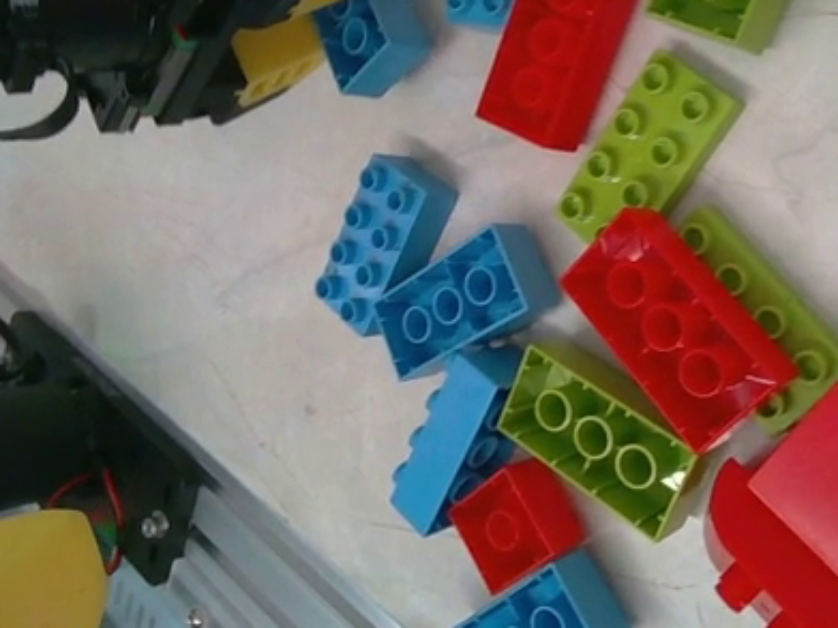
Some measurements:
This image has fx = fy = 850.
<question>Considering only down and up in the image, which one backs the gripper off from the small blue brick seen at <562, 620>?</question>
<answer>up</answer>
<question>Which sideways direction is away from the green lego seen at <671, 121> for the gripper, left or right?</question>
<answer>left</answer>
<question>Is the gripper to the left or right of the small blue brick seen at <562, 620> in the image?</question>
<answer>left</answer>
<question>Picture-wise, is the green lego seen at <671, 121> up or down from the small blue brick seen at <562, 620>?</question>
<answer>up</answer>
